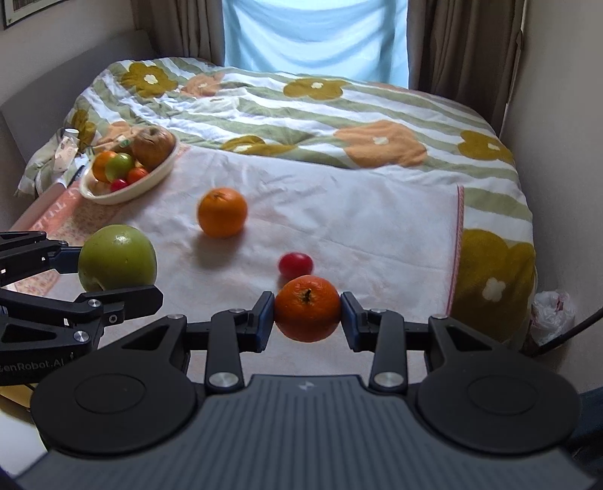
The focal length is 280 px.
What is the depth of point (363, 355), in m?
0.226
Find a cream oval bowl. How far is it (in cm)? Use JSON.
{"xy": [151, 181], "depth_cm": 37.1}
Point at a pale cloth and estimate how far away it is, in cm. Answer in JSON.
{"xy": [358, 226], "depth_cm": 32.9}
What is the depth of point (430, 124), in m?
0.892
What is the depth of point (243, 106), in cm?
100.1
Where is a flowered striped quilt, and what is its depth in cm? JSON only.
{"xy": [339, 113], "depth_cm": 93.2}
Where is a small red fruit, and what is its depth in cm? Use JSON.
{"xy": [296, 263], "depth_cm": 27.1}
